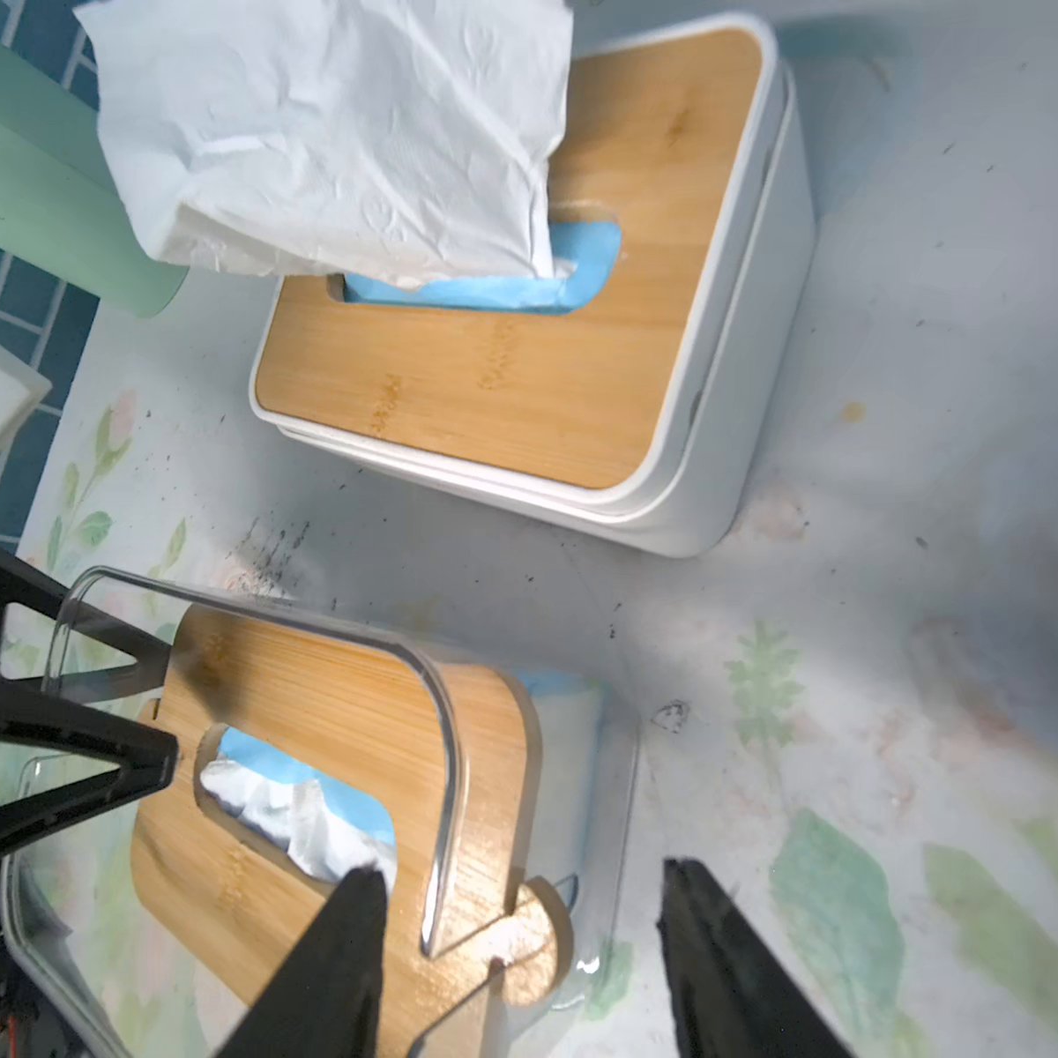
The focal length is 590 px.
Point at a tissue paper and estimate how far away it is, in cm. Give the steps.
Pixel: (320, 137)
Edge pixels: (101, 144), (557, 144)
Size in the image = 557 - 101 = 456 px
Real size ~ 12.1 cm
Depth = focal length * real size / size in the image = 590 * 12.1 / 456 = 15.7 cm
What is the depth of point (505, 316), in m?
0.172
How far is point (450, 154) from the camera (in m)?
0.152
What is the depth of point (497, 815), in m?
0.140
